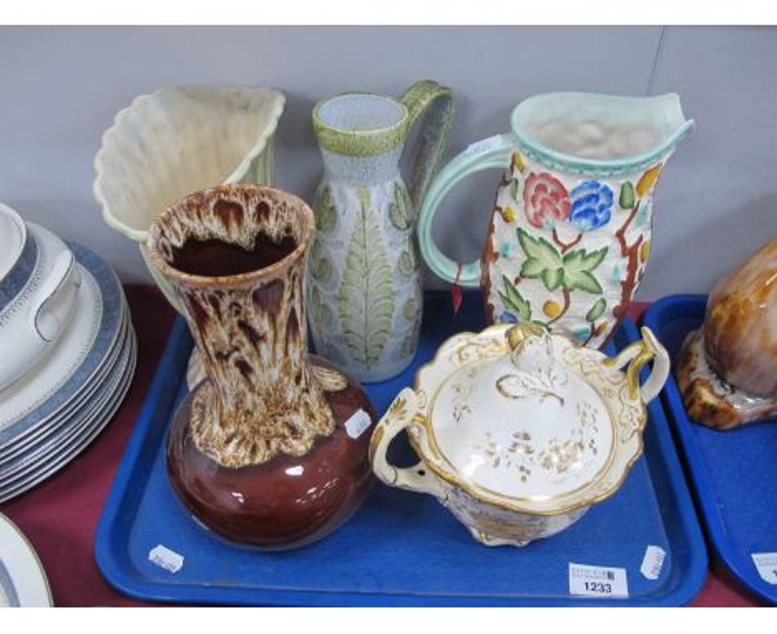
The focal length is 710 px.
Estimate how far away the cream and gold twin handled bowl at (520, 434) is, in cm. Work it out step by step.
Opposite edges: (371, 436), (644, 434)
Actual size ≈ 19.9 cm
Apparent size = √((644 − 371)² + (436 − 434)²) = 273 px
Depth = focal length × actual size ÷ apparent size = 710 × 19.9 ÷ 273 = 51.8 cm
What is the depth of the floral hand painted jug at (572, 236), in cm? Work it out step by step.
Opposite edges: (674, 92), (589, 347)
Actual size ≈ 22.4 cm
Apparent size = √((674 − 589)² + (347 − 92)²) = 269 px
Depth = focal length × actual size ÷ apparent size = 710 × 22.4 ÷ 269 = 59.1 cm
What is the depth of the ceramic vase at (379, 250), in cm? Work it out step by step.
Opposite edges: (382, 95), (373, 383)
Actual size ≈ 25.7 cm
Apparent size = √((382 − 373)² + (383 − 95)²) = 288 px
Depth = focal length × actual size ÷ apparent size = 710 × 25.7 ÷ 288 = 63.4 cm
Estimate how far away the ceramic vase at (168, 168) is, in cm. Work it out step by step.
Opposite edges: (180, 85), (180, 312)
Actual size ≈ 21.4 cm
Apparent size = 312 − 85 = 227 px
Depth = focal length × actual size ÷ apparent size = 710 × 21.4 ÷ 227 = 66.9 cm
